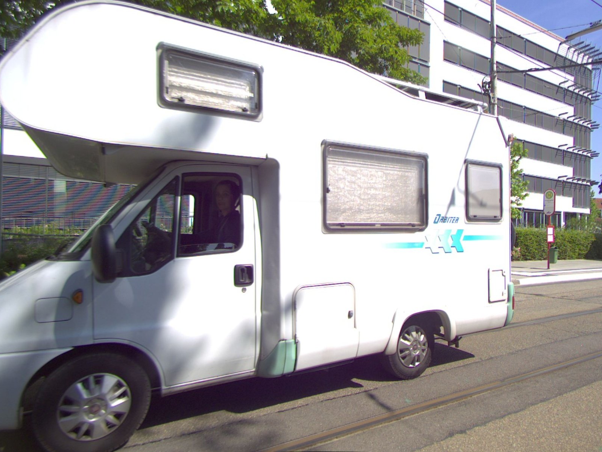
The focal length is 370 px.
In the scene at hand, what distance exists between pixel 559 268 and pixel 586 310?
1046 centimetres

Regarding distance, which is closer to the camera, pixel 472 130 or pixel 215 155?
pixel 215 155

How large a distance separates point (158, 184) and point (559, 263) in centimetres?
2132

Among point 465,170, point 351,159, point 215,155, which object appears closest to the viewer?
point 215,155

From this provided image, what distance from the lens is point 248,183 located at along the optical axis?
3099 mm

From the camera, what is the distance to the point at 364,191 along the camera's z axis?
11.1 ft

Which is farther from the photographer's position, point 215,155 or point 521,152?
point 521,152

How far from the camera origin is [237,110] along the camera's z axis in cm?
272

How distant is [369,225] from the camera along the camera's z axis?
341 cm

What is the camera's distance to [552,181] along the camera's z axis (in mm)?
36681

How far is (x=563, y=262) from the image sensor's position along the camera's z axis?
63.6ft

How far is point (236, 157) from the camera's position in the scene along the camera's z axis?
283 centimetres

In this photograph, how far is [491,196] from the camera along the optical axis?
4.20 meters

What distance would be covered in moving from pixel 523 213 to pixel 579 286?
9.55m

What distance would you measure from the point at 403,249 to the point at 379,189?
0.61 metres

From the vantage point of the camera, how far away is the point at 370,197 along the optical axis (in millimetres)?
3402

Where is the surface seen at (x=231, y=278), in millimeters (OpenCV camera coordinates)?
(-539, 392, 2941)

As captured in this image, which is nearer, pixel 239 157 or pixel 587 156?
pixel 239 157

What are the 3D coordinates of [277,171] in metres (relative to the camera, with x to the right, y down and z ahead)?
(-0.20, -0.45, 3.24)

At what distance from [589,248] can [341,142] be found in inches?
1147

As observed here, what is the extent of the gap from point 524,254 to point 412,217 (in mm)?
1937

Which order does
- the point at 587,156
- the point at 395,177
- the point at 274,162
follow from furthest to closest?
the point at 587,156 → the point at 395,177 → the point at 274,162

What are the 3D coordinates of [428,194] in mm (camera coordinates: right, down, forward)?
(1350, -322, 3836)
